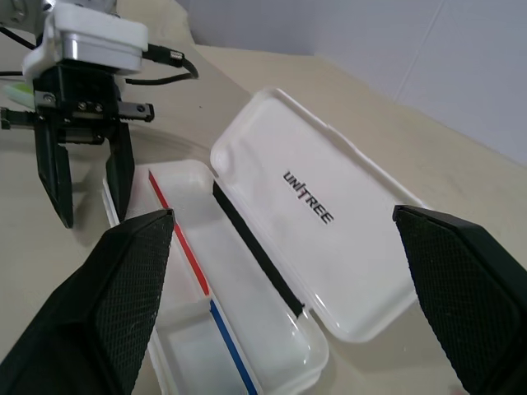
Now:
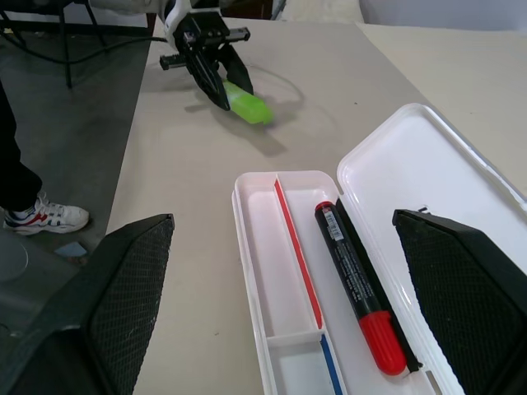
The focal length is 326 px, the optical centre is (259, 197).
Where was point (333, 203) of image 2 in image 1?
[210, 186]
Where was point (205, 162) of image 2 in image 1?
hidden
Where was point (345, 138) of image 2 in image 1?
[214, 136]
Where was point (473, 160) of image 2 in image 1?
[319, 123]
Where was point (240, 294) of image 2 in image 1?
hidden
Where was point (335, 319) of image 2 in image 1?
[222, 287]
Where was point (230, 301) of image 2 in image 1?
hidden
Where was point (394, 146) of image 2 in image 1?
[257, 126]
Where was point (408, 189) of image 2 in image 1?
[273, 159]
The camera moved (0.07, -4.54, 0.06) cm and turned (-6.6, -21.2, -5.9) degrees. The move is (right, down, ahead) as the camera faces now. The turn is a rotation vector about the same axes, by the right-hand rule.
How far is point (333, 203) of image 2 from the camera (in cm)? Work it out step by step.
Same point in image 1: (210, 186)
Lens distortion: small
Corrected for the turn = (210, 186) rotated by (6.6, 21.2, 5.9) degrees = (336, 149)
Shift in y = 149 - 203 = -54 px
Pixels from centre = 149 - 197 = -48 px
Depth = (focal length · move down - pixels from centre · move ahead) / shift = (326 · (-4.54) - (-48) · 0.06) / (-54) = (-1480.04 - (-2.88)) / (-54) = -1477.16 / (-54) = 27.4 cm
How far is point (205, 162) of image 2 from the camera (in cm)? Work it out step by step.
Same point in image 1: hidden, so can't triangulate
Depth ≈ 30.4 cm
